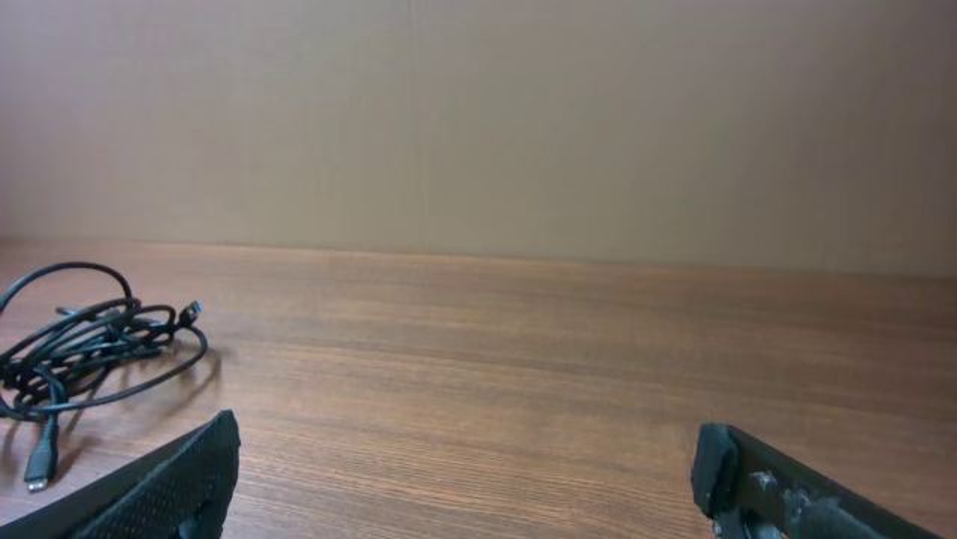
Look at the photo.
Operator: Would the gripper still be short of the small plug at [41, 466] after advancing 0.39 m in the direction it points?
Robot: no
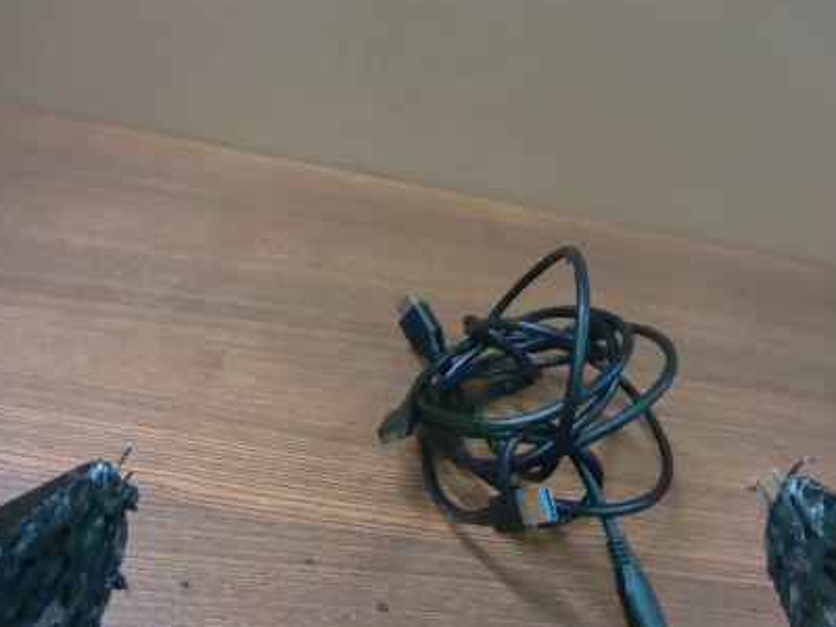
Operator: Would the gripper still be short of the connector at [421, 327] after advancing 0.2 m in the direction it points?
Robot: yes
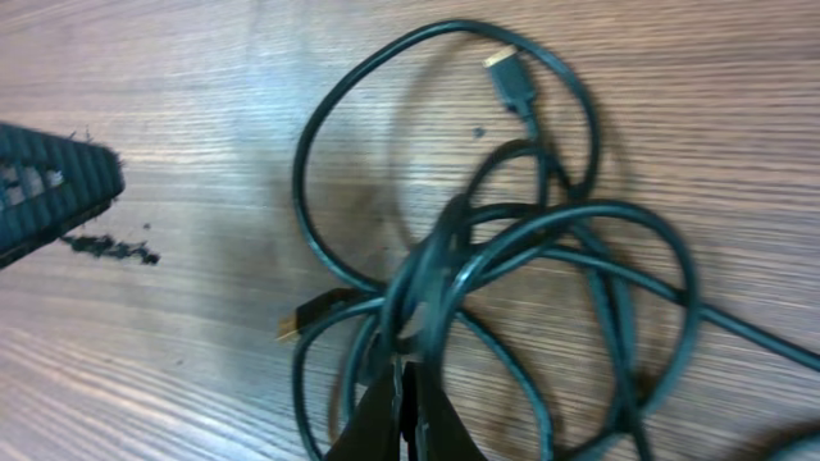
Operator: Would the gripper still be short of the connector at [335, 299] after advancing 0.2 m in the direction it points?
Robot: no
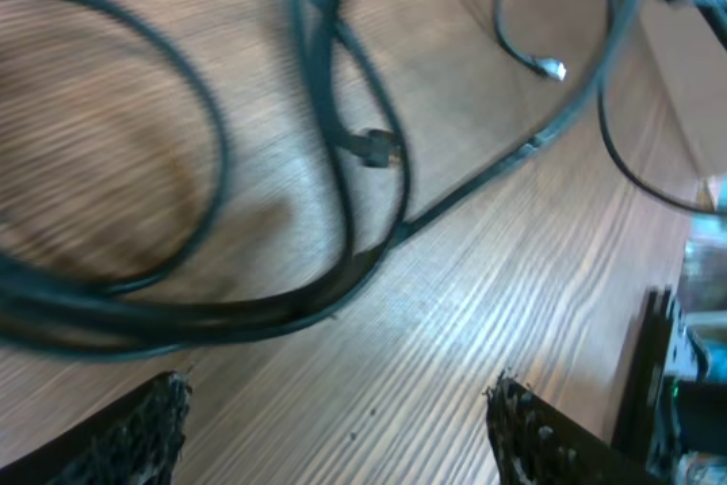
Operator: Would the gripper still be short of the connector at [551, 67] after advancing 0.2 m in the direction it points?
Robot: yes
